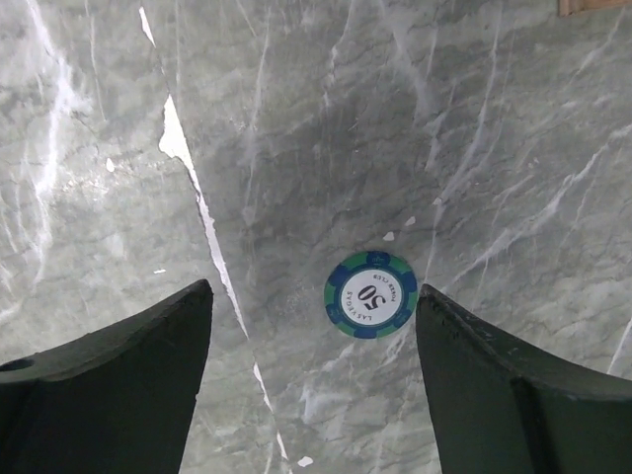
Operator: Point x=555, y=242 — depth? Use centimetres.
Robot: Approx. 18 cm.
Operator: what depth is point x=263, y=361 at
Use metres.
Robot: Approx. 0.19 m.
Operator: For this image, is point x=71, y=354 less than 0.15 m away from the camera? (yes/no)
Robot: Yes.
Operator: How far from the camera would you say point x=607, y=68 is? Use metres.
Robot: Approx. 0.16 m.
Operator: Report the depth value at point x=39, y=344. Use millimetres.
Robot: Approx. 183 mm.
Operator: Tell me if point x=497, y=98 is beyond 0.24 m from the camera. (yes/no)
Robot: No.
